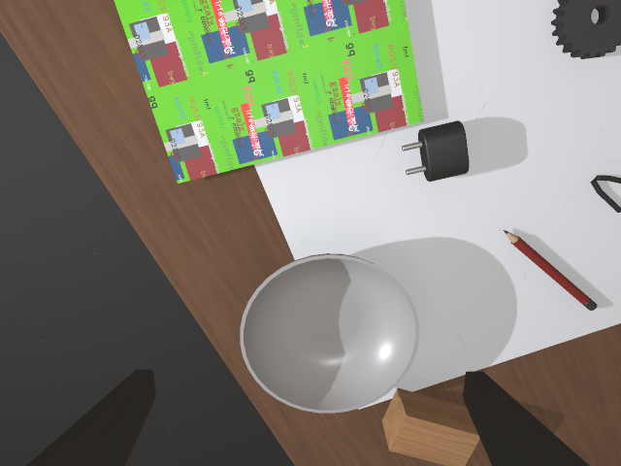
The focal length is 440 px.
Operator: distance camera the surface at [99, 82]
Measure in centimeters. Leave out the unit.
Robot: 33.1
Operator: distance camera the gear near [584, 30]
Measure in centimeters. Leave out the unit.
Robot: 31.4
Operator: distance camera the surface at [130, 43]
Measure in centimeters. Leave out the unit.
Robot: 31.4
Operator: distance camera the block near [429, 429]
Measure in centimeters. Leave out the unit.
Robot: 38.7
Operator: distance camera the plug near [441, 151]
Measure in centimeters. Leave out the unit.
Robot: 32.8
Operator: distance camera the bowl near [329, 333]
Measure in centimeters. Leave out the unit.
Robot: 39.4
